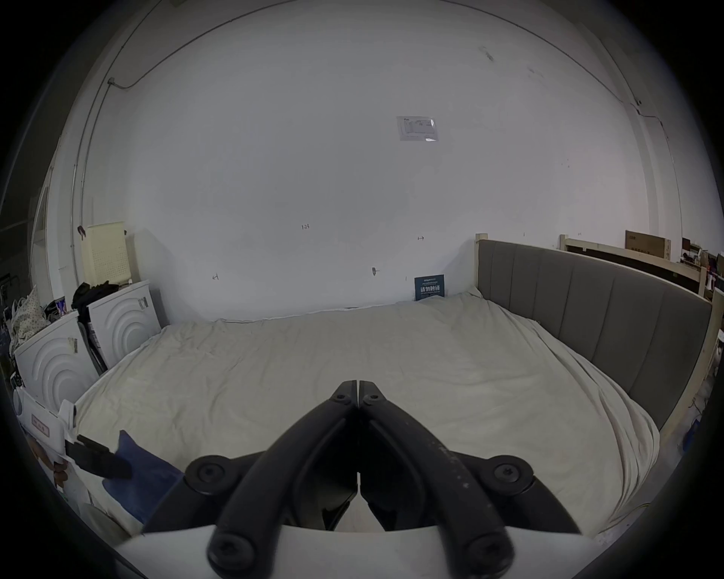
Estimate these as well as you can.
Operator: quick check: pixel [210, 409] or pixel [446, 115] closer to cam?
Robot: pixel [210, 409]
Operator: quick check: pixel [290, 253] or pixel [499, 317] closer to cam?
Robot: pixel [499, 317]
Operator: quick check: pixel [537, 255] or pixel [431, 179] closer to cam?
Robot: pixel [537, 255]
